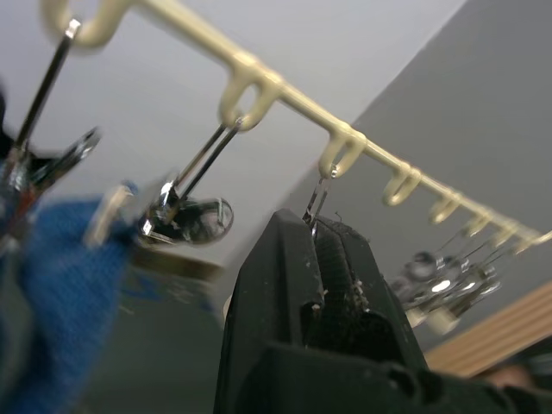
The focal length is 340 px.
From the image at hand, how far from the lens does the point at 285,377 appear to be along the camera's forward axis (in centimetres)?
4.4

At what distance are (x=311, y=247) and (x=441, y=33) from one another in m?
0.97

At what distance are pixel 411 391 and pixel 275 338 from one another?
0.076 ft

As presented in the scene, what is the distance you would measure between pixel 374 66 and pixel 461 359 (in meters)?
0.75

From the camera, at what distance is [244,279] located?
0.07 m

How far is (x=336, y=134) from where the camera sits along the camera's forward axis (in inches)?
4.34

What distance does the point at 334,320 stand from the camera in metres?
0.07

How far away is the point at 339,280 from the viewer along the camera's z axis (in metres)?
0.07

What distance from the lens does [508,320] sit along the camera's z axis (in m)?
0.42

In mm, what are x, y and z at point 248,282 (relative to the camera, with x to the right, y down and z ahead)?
(-5, 16, 72)

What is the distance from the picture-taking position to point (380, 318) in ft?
0.21

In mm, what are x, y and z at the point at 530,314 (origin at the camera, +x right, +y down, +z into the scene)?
(313, 131, 409)

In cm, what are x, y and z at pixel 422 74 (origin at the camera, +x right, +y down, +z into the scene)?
(37.8, -33.9, 85.9)

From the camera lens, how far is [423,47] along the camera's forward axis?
0.88 meters

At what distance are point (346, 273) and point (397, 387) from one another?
0.03m

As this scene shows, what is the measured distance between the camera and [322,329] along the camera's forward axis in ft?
0.22
